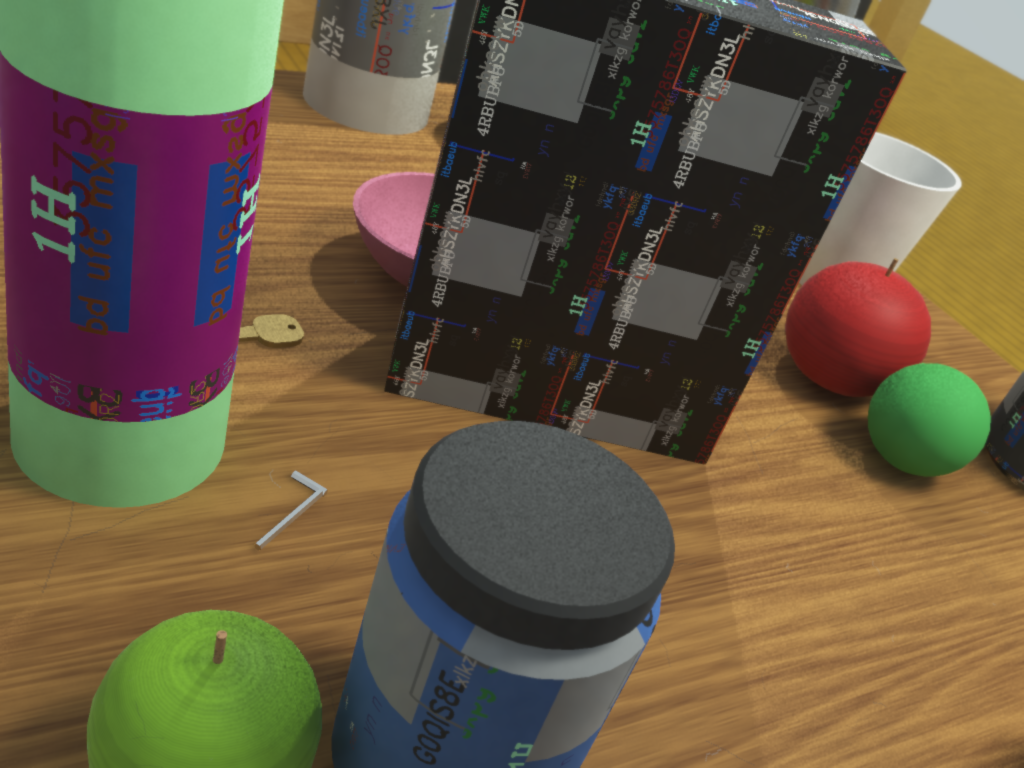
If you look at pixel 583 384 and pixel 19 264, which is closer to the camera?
pixel 19 264

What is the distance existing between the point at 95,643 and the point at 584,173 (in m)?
0.236

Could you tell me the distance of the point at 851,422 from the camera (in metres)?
0.533

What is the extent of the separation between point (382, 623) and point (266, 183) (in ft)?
1.250

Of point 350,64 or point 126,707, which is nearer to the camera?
point 126,707

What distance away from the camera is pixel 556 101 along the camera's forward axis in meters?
0.365

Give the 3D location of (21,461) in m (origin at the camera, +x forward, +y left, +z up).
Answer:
(0.352, 0.173, -0.027)

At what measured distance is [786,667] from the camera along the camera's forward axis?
1.239ft

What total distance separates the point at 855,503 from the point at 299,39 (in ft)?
8.074

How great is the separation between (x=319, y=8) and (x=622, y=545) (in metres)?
0.510

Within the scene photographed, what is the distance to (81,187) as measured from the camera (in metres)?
0.279

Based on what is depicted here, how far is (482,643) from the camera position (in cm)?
22.7

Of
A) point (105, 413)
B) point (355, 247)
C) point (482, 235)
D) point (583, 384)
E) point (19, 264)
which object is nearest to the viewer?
point (19, 264)

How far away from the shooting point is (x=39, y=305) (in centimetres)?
30.6

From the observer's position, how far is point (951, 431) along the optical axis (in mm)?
471

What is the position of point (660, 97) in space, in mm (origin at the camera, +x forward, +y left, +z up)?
(364, -54, 105)

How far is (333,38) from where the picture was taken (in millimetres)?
634
